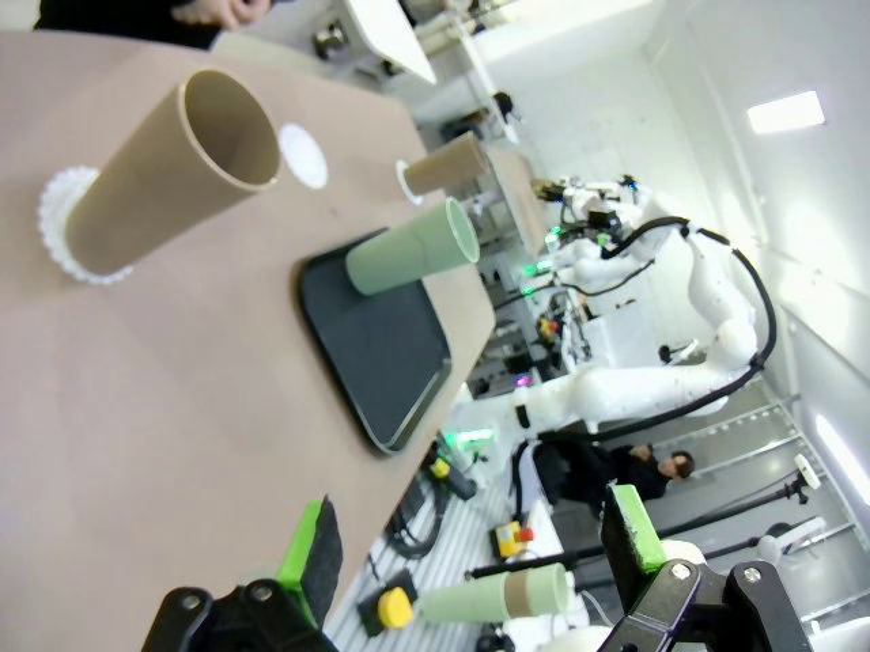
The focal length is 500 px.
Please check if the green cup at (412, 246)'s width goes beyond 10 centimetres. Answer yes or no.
No.
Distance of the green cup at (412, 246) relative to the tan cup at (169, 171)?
~37.8 centimetres.
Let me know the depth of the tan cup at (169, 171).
~23.0 centimetres.
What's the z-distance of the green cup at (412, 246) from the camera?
~59.0 centimetres.
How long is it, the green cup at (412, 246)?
~17.3 centimetres.
